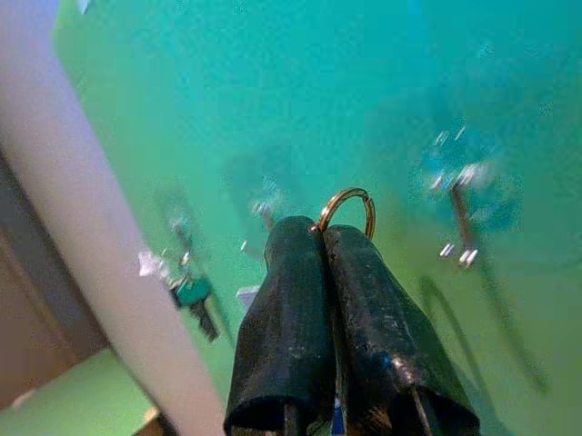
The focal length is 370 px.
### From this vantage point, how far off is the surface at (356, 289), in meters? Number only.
0.068

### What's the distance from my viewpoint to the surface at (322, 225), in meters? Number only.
0.108

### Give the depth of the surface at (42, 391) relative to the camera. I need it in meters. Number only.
0.908

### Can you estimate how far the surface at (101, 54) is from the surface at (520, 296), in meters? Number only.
0.258

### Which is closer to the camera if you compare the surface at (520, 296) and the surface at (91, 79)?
surface at (520, 296)

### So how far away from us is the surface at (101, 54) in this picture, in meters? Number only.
0.231

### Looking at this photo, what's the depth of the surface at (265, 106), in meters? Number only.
0.147

